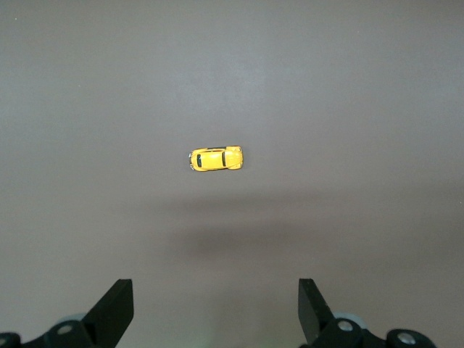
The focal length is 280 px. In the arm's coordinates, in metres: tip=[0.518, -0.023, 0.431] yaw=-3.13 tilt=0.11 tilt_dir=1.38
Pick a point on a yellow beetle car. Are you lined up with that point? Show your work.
Yellow beetle car: pixel (228, 157)
Where the gripper would land: (233, 167)
Error right in the picture ≈ -0.012 m
Error up in the picture ≈ 0.020 m
Picture right, in the arm's axes = (cos(yaw), sin(yaw)) = (cos(-3.13), sin(-3.13)) = (-1.000, -0.012)
Picture up, in the arm's axes = (-sin(yaw), cos(yaw)) = (0.012, -1.000)
Move = error right × picture right + error up × picture up = -0.012 × (-1.000, -0.012) + 0.020 × (0.012, -1.000) = (0.012, -0.020) m
Target = tip + move = (0.518, -0.023) + (0.012, -0.020) = (0.530, -0.043) m
Length of the move = √(0.012² + (-0.020)²) = 0.023 m
Lined up (within 0.02 m)? 0.023 ≥ 0.02, so no
